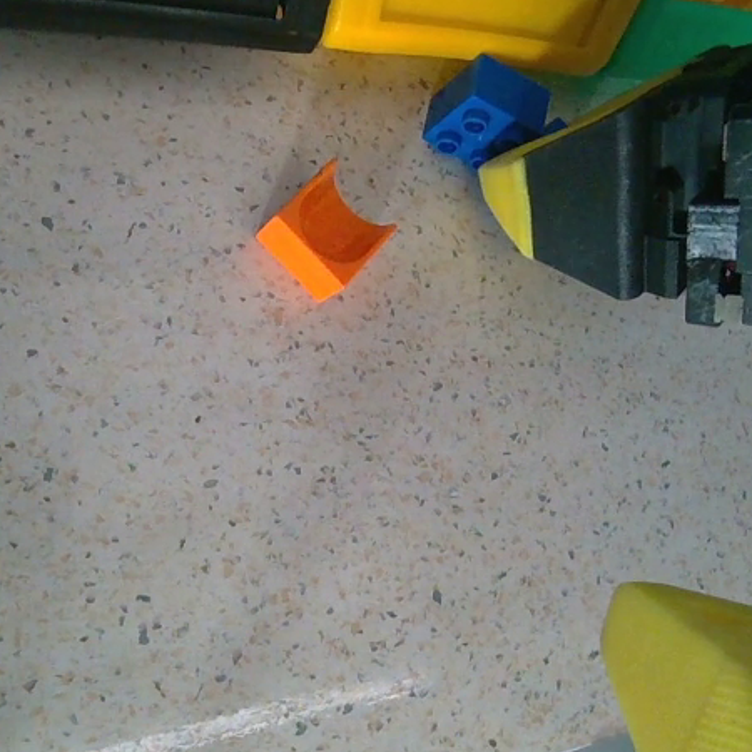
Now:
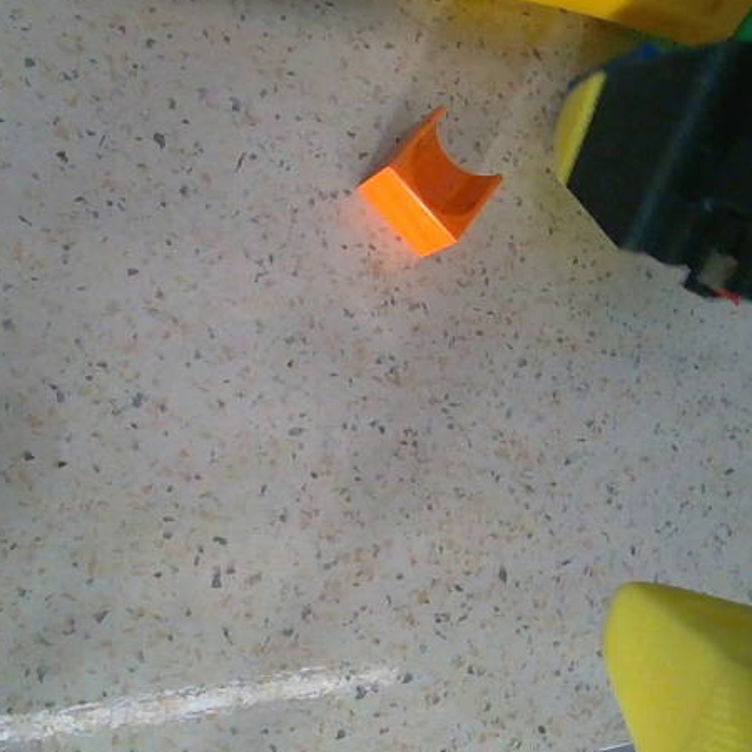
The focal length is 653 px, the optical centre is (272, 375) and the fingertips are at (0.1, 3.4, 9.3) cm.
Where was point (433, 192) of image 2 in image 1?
[327, 242]
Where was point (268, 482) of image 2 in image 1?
[186, 536]
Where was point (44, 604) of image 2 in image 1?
out of view
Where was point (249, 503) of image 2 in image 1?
[169, 559]
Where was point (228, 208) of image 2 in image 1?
[121, 278]
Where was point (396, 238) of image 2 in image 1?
[295, 283]
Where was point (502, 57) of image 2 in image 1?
[387, 92]
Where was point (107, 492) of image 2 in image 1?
[26, 565]
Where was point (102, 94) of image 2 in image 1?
out of view
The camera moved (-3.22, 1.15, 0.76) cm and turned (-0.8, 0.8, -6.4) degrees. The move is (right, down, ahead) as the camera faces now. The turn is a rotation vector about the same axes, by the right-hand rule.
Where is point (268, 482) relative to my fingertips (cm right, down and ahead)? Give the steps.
Same point in image 1: (186, 536)
Lens distortion: small
With the camera's turn undone = (186, 536) rotated by (0.8, -0.8, 6.4) degrees = (160, 516)
Parallax in x = 160 − 268 = -108 px
Pixels from centre = 160 − 272 = -112 px
Depth = (focal length × move right − pixels from centre × move ahead) / parallax = (653 × (-3.22) − (-112) × 0.76) / (-108) = (-2102.66 − (-85.12)) / (-108) = -2017.54 / (-108) = 18.7 cm
Right of the camera = (x − centre x) × depth / focal length = (268 − 272) × 18.7 / 653 = -0.1 cm
Down from the camera = (y − centre y) × depth / focal length = (482 − 375) × 18.7 / 653 = 3.1 cm
From the fingertips = (right, down, depth) − fingertips = (-0.1, 3.1, 18.7) − (0.1, 3.4, 9.3) = (-0.2, -0.3, 9.4) cm
Between the fingers? no
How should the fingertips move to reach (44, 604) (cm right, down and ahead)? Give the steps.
Same point in image 1: out of view, so can't triangulate
Depth by eye ≈ 16.2 cm
Right of the camera = (x − centre x) × depth / focal length = (44 − 272) × 16.2 / 653 = -5.7 cm
Down from the camera = (y − centre y) × depth / focal length = (604 − 375) × 16.2 / 653 = 5.7 cm
From the fingertips = (right, down, depth) − fingertips = (-5.7, 5.7, 16.2) − (0.1, 3.4, 9.3) = (-5.8, 2.3, 6.9) cm
Between the fingers? no
